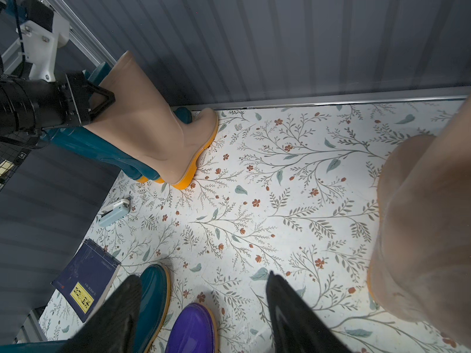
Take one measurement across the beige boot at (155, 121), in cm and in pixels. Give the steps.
True size ≈ 25.1 cm
Edge pixels: (100, 84), (200, 152)
Size in pixels = √((200 − 100)² + (152 − 84)²) = 121 px
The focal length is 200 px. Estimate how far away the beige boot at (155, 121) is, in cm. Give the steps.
Distance = focal length × true size / size in pixels = 200 × 25.1 / 121 = 41.5 cm
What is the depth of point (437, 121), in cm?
32.2
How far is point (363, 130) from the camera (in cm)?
37.0
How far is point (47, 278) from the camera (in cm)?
62.0
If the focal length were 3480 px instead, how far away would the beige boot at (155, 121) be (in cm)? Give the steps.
Distance = focal length × true size / size in pixels = 3480 × 25.1 / 121 = 721.9 cm
